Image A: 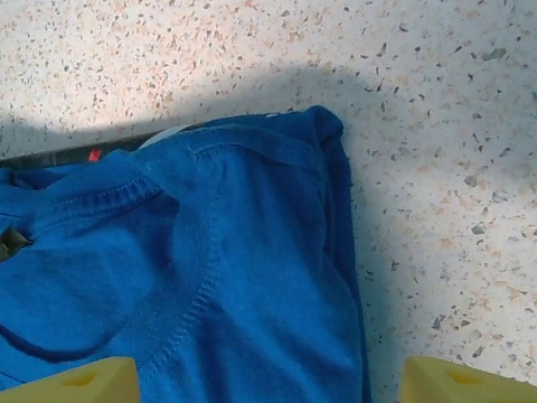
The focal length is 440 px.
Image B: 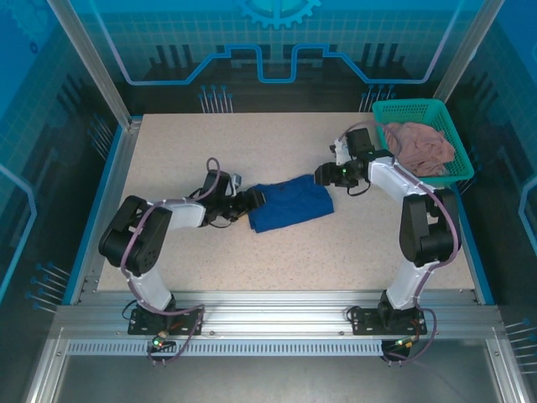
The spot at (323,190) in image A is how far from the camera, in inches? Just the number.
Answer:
6.1
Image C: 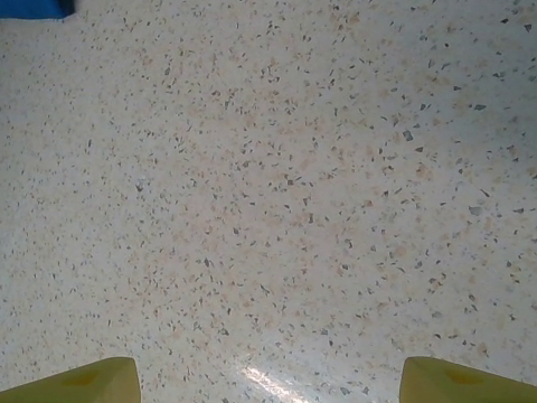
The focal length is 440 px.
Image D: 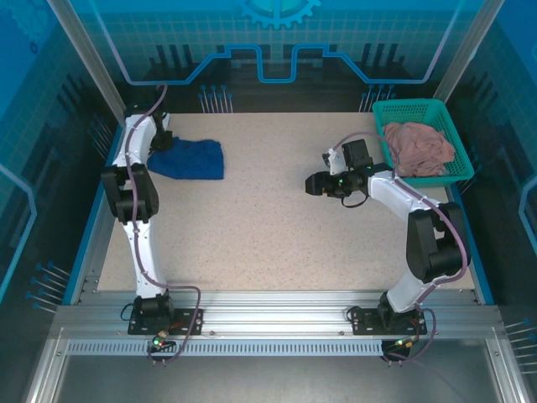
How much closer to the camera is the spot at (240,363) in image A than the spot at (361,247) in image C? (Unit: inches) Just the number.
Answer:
1.5
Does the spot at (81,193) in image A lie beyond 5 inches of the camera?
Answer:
Yes.
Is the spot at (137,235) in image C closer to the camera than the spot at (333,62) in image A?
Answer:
No.
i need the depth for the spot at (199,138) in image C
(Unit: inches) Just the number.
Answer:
9.7
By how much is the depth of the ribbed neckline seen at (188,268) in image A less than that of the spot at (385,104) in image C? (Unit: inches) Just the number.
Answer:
1.1
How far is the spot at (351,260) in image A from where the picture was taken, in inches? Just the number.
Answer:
6.5
